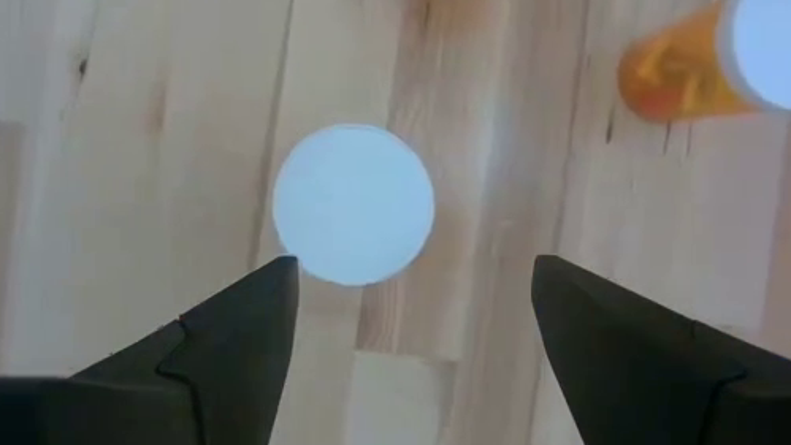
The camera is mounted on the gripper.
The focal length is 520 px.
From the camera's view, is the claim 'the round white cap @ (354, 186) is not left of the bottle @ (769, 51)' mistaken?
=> yes
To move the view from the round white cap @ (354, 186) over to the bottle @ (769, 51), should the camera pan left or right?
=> right
